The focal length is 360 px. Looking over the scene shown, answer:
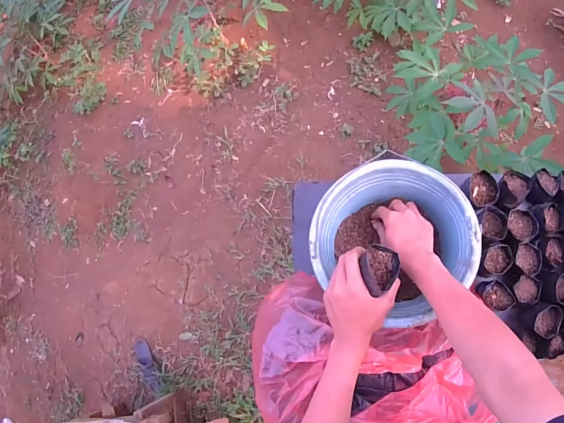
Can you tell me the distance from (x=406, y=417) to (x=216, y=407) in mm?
1166

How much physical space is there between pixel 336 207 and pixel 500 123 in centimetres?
91.2

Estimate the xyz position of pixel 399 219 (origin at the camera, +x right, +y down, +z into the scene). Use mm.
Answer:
(182, 10, 543)

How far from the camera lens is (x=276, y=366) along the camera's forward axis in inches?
20.86

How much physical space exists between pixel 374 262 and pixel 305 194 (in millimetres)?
279

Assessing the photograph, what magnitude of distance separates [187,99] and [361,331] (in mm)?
1696

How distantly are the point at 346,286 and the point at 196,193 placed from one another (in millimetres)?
1352

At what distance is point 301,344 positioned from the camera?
0.524m

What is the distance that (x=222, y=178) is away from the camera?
169.3 cm

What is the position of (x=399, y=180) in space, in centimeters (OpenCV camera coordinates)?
(19.2, -5.3, 57.9)

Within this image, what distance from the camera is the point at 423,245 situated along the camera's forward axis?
1.704 ft

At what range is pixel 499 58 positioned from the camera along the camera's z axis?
106.4cm

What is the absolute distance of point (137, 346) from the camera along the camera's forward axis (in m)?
1.577

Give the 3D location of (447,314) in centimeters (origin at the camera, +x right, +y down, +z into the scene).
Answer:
(20.4, 12.7, 40.3)

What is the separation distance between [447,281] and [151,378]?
153.2cm

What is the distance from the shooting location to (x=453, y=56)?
58.98 inches

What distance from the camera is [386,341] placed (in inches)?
21.57

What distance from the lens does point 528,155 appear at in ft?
2.834
